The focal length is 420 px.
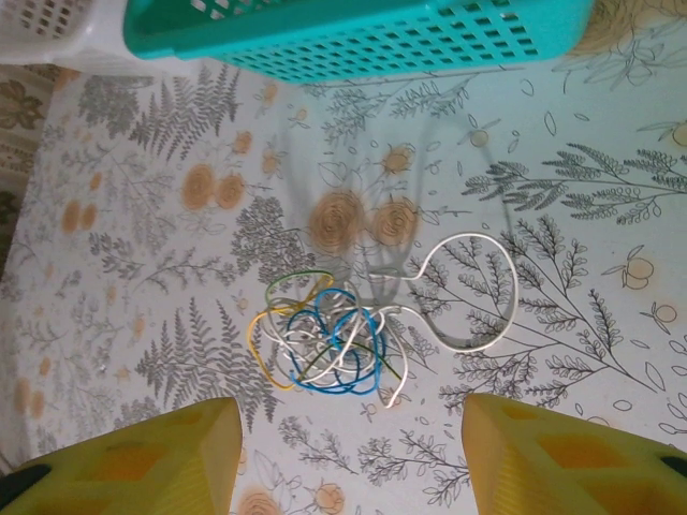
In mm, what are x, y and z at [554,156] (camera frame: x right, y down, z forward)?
(101, -49, 202)

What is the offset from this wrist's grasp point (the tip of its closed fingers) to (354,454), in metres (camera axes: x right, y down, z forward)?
(0.003, 0.074, 0.138)

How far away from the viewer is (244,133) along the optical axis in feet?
1.073

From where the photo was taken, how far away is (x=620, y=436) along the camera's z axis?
0.070 metres

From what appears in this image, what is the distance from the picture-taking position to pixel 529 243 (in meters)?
0.202

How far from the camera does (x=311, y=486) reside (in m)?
0.242

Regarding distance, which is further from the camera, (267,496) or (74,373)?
(74,373)

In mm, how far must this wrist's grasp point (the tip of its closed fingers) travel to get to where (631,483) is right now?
52

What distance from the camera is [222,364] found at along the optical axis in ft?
0.977

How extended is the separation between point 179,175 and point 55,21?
0.255 meters

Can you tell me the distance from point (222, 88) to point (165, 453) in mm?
342

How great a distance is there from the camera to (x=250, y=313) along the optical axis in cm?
29.1

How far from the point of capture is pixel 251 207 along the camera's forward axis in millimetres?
309

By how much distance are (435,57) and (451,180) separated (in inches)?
2.52

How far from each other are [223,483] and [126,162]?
412 millimetres

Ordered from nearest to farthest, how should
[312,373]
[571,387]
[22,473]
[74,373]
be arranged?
[22,473] < [571,387] < [312,373] < [74,373]

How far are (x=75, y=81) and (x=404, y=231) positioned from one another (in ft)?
1.670

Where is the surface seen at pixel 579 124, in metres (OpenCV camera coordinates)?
(0.111, -0.063, 0.198)

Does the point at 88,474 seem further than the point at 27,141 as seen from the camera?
No

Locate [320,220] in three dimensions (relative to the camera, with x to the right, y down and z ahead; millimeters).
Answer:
(-17, -24, 272)

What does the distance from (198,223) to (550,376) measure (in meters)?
0.273

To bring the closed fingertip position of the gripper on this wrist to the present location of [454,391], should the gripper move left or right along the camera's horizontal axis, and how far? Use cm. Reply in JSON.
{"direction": "right", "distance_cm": 5.3}

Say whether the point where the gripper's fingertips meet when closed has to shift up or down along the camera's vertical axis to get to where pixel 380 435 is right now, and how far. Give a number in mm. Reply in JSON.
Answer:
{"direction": "down", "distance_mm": 60}

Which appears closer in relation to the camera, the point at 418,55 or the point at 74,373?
the point at 418,55

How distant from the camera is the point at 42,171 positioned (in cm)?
52.5

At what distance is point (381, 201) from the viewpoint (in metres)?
0.250

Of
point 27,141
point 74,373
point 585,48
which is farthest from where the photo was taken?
point 27,141
